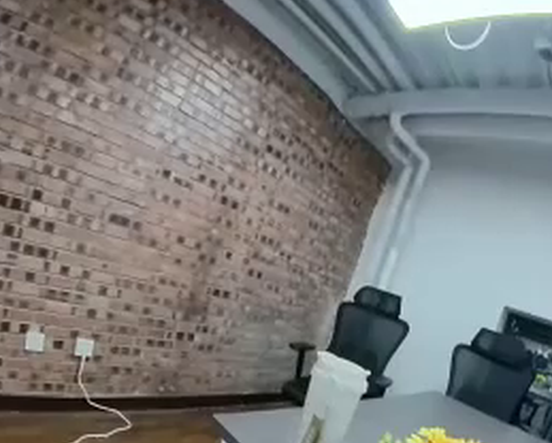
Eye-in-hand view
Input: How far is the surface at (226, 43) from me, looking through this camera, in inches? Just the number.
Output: 72.3
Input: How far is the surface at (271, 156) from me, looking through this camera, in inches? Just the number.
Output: 83.2
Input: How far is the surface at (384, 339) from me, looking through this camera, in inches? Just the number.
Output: 71.6
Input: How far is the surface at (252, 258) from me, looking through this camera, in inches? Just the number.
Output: 82.6
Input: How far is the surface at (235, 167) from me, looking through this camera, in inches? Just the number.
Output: 77.3
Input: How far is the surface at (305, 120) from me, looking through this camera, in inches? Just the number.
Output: 88.5
